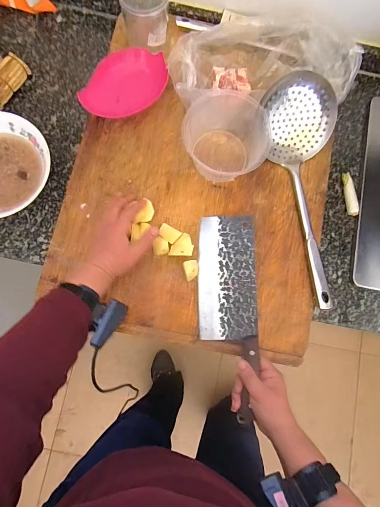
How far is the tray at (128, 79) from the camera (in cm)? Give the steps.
Edge pixels: (77, 92), (163, 92)
Actual size ~ 14.9 cm
Apparent size = 163 - 77 = 86 px
Focal length ~ 290 px
Depth = focal length * actual size / apparent size = 290 * 14.9 / 86 = 50.2 cm
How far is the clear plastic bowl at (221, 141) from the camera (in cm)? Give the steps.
Edge pixels: (226, 90), (226, 181)
Actual size ~ 15.6 cm
Apparent size = 181 - 90 = 91 px
Depth = focal length * actual size / apparent size = 290 * 15.6 / 91 = 49.7 cm
